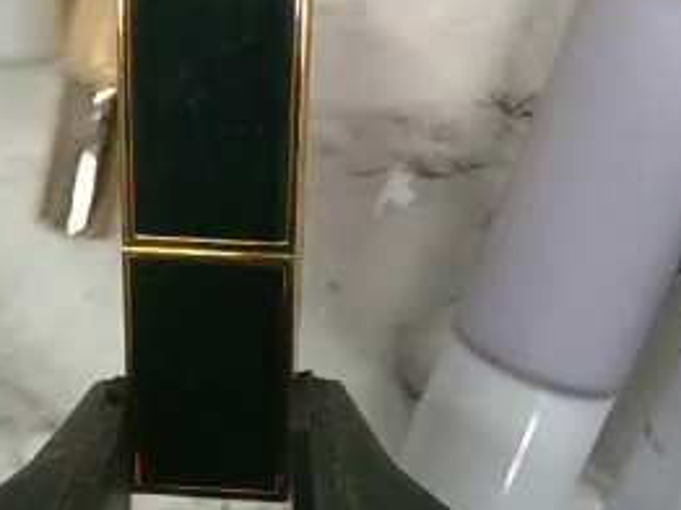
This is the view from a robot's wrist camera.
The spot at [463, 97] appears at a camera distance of 0.188 m.
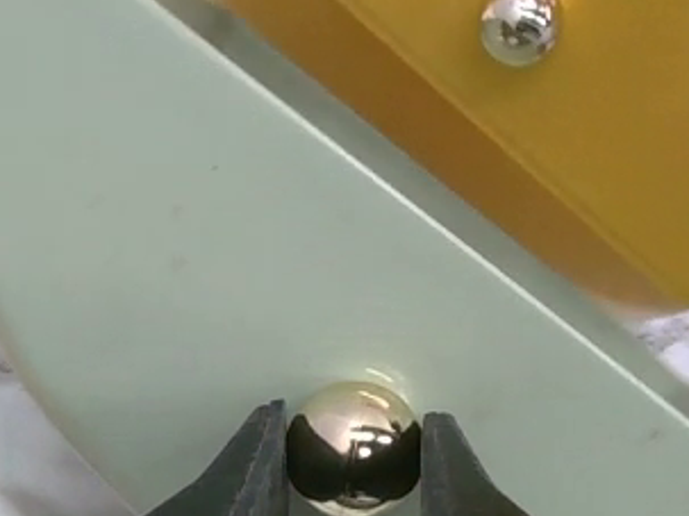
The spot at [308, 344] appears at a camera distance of 0.152 m.
